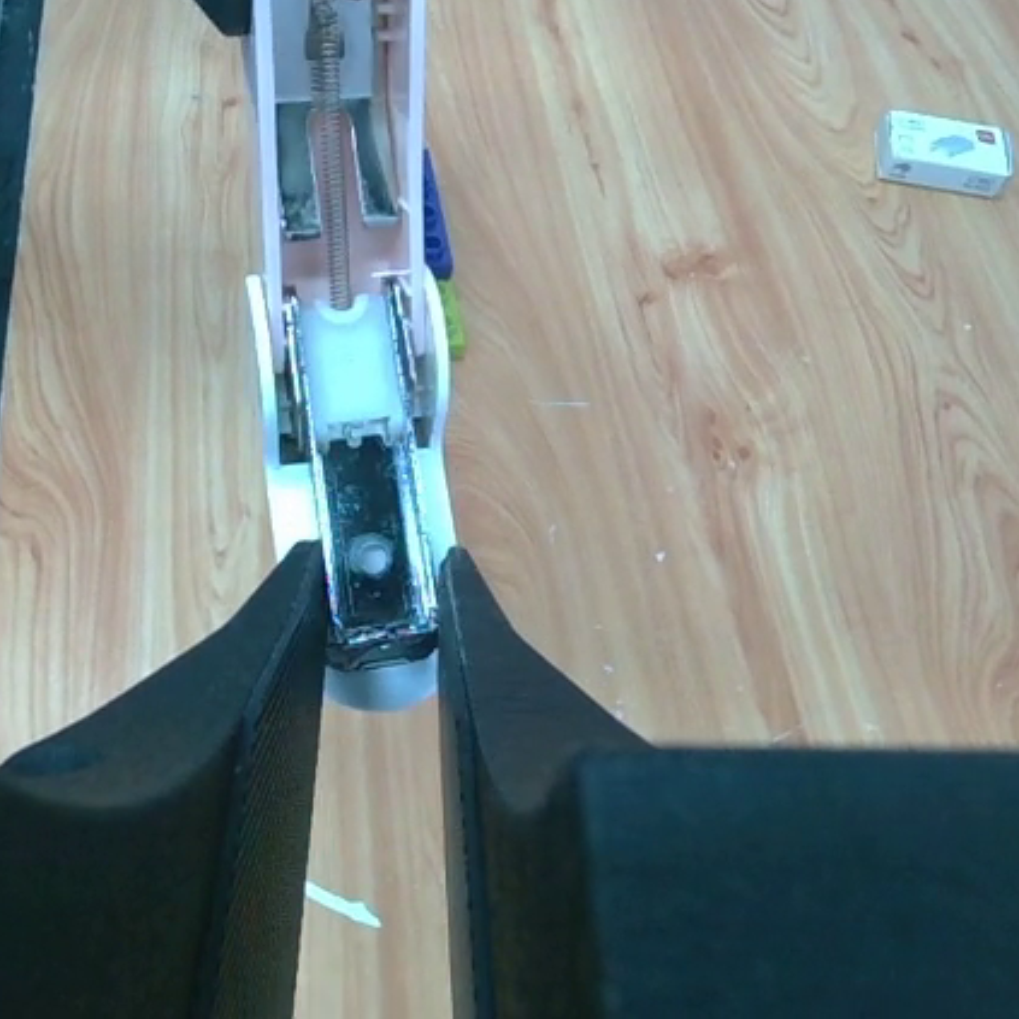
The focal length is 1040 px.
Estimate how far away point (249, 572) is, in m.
0.360
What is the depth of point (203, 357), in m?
0.403
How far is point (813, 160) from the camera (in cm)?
48.5
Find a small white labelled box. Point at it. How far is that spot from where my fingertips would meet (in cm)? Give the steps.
Where the fingertips would meet: pixel (385, 571), depth ~ 14.9 cm
Small white labelled box: pixel (945, 150), depth ~ 47.1 cm
Forward = object depth - fingertip depth = 47.1 - 14.9 = 32.2 cm
Right of the fingertips ~ 24.3 cm
Down from the fingertips ~ -14.9 cm
Straight-line distance = sqrt(forward**2 + right**2 + down**2) = sqrt(32.2**2 + 24.3**2 + (-14.9)**2) = 43.0 cm
